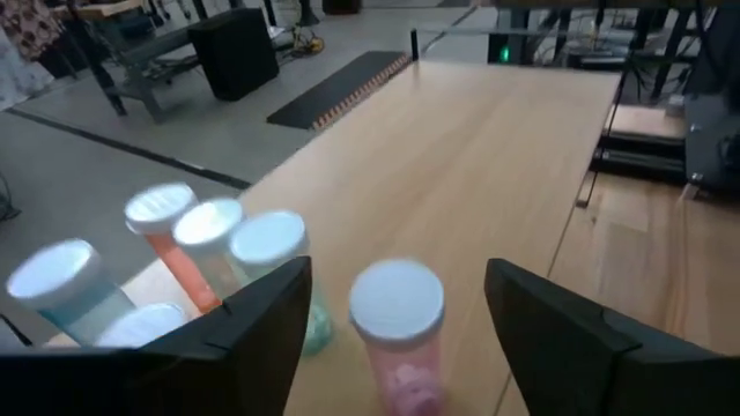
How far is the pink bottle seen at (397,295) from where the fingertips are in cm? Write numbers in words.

One centimetre

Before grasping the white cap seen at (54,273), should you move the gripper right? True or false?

False

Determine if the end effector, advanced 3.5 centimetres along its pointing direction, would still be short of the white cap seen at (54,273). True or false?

False

